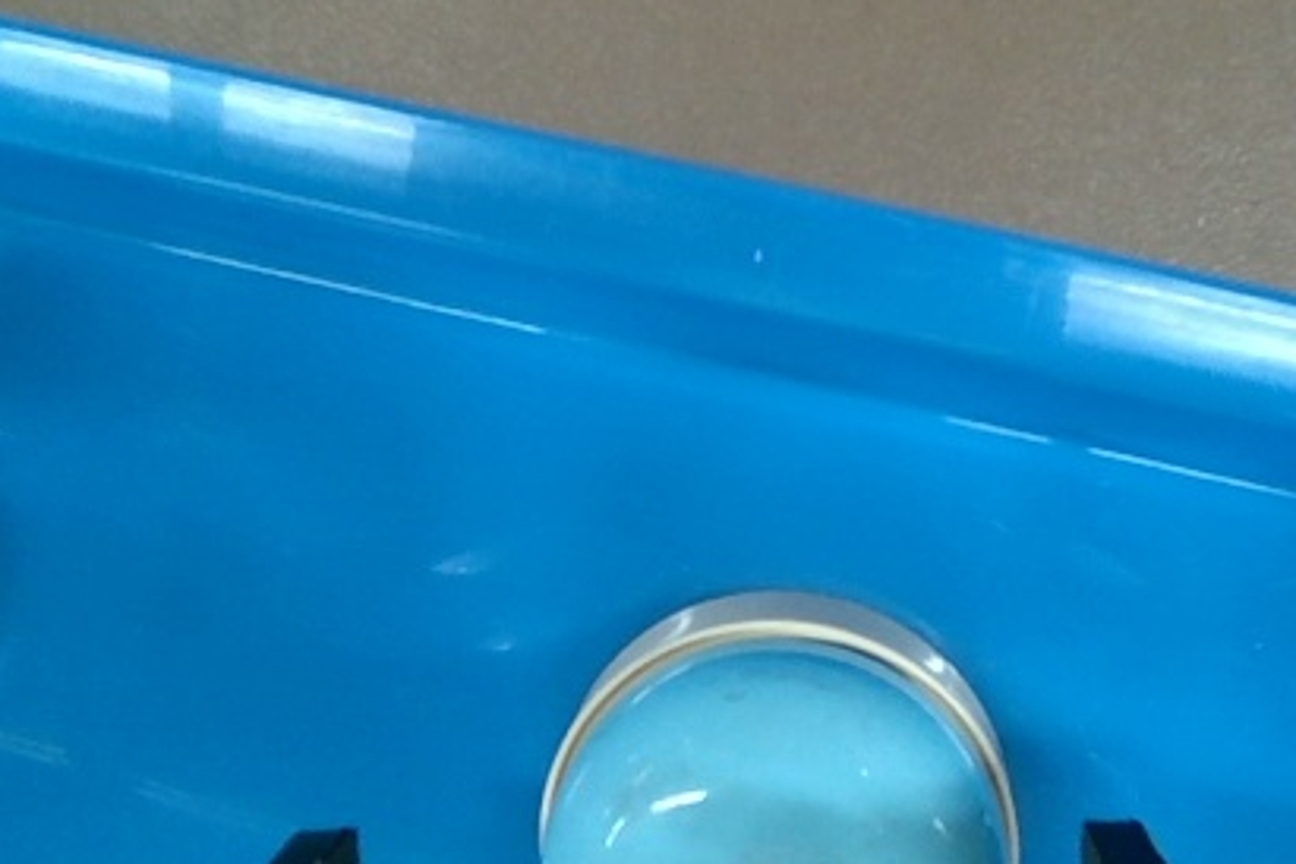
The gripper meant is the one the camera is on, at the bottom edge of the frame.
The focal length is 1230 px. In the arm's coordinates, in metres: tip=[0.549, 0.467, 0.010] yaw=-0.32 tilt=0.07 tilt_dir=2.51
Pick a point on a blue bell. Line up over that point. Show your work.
Blue bell: pixel (774, 856)
Where the gripper would land: (721, 846)
Gap right in the image ≈ 0.010 m
Gap up in the image ≈ 0.012 m
Image right, in the arm's axes = (cos(yaw), sin(yaw)) = (cos(-0.32), sin(-0.32)) = (0.949, -0.315)
Image up, in the arm's axes = (-sin(yaw), cos(yaw)) = (0.315, 0.949)
Move = gap right · image right + gap up · image up = 0.010 · (0.949, -0.315) + 0.012 · (0.315, 0.949) = (0.013, 0.008) m
Target = tip + move = (0.549, 0.467) + (0.013, 0.008) = (0.562, 0.475) m
Length of the move = √(0.013² + 0.008²) = 0.015 m
Lined up already (within 0.02 m)? 0.015 < 0.02, so yes
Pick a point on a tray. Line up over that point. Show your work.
Tray: pixel (736, 275)
Where the gripper would land: (721, 846)
Gap right in the image ≈ 0.006 m
Gap up in the image ≈ 0.076 m
Image right, in the arm's axes = (cos(yaw), sin(yaw)) = (cos(-0.32), sin(-0.32)) = (0.949, -0.315)
Image up, in the arm's axes = (-sin(yaw), cos(yaw)) = (0.315, 0.949)
Move = gap right · image right + gap up · image up = 0.006 · (0.949, -0.315) + 0.076 · (0.315, 0.949) = (0.030, 0.070) m
Target = tip + move = (0.549, 0.467) + (0.030, 0.070) = (0.579, 0.537) m
Length of the move = √(0.030² + 0.070²) = 0.076 m
Lined up already (within 0.02 m)? 0.076 ≥ 0.02, so no
